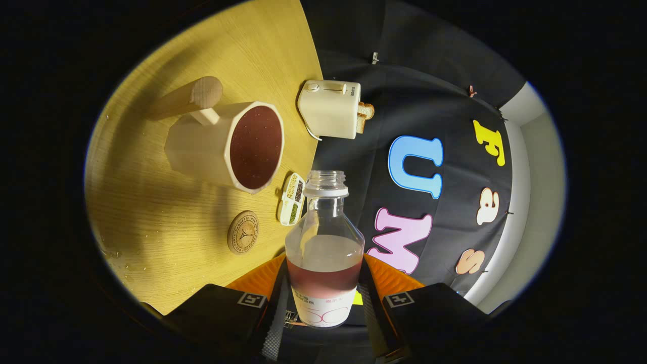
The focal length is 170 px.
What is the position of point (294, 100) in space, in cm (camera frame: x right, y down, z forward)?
(-9.5, -28.5, 40.1)

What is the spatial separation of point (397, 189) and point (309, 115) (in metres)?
0.54

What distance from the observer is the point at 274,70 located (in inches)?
10.46

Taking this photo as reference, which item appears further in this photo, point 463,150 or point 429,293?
point 463,150

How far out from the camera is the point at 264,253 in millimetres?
320

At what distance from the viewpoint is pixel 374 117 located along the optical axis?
762mm

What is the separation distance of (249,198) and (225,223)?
75 mm

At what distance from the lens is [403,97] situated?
29.94 inches

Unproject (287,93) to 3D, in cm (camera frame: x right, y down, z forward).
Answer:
(-10.5, -28.2, 35.2)

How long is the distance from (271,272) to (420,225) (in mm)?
776

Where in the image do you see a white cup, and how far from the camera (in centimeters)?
[227, 146], 7.6 centimeters

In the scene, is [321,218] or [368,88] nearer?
[321,218]

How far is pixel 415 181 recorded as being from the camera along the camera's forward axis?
2.340 ft

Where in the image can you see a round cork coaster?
[242,232]

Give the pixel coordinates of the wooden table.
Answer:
(162,202)

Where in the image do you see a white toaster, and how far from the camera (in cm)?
(331, 108), 37.7 cm

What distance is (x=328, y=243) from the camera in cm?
10.2

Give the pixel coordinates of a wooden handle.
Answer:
(190, 97)

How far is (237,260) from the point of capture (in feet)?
0.76

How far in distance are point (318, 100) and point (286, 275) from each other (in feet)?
1.37

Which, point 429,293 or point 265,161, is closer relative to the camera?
point 429,293

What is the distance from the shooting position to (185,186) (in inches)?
5.60
